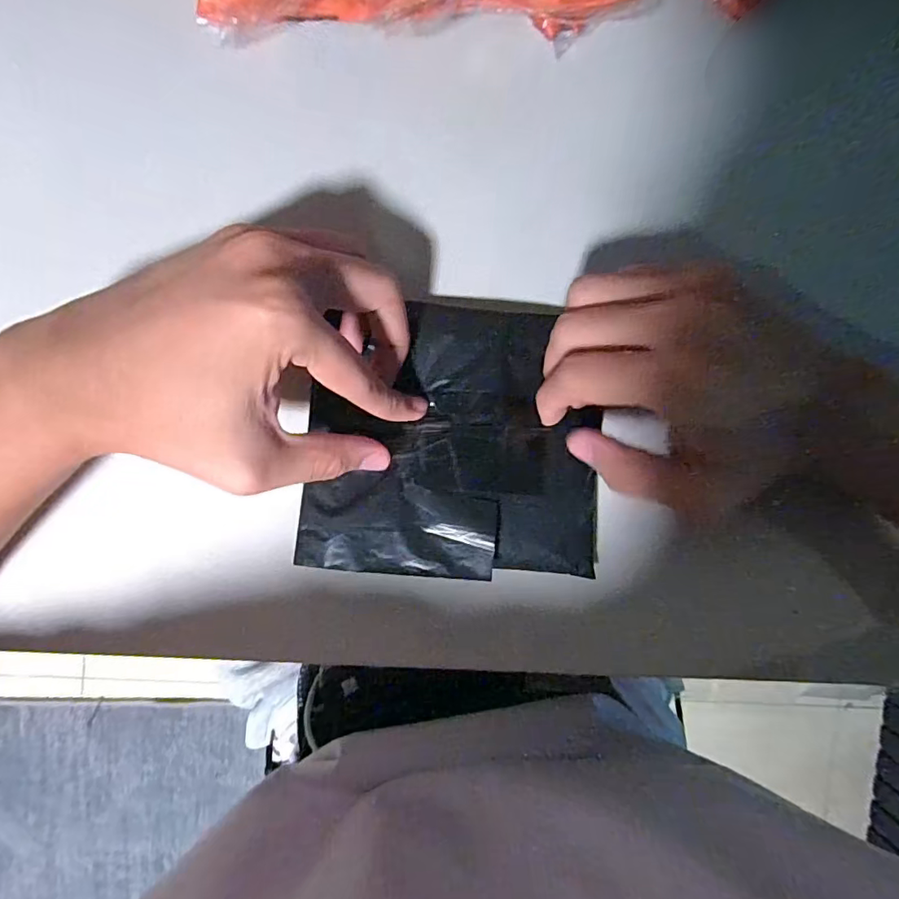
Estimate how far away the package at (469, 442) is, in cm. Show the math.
Edge pixels: (308, 422), (602, 422)
Physical span ≈ 14.0 cm
Span in pixels = 602 - 308 = 294 px
Focal length ≈ 520 px
Distance from the camera = focal length * physical span / span in pixels = 520 * 14.0 / 294 = 24.8 cm
